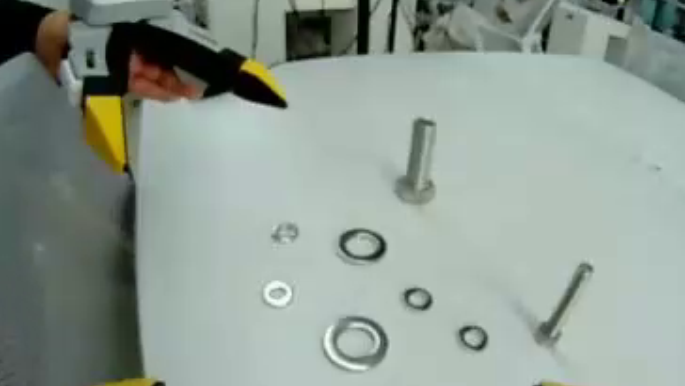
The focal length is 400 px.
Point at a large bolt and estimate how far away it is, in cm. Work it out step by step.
Position in the image: (414, 187)
Endpoints: (414, 204), (417, 119)
Size in pixels = √((417 - 414)² + (204 - 119)²) = 85 px
Real size ≈ 6.8 cm
Depth = focal length × real size / size in pixels = 400 × 6.8 / 85 = 32.0 cm
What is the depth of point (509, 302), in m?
0.236
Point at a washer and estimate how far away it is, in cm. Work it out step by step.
Position in the image: (347, 326)
Endpoints: (324, 344), (386, 344)
Size in pixels = 386 - 324 = 62 px
Real size ≈ 3.5 cm
Depth = focal length × real size / size in pixels = 400 × 3.5 / 62 = 22.6 cm
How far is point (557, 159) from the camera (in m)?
0.394
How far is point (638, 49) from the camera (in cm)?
275.8
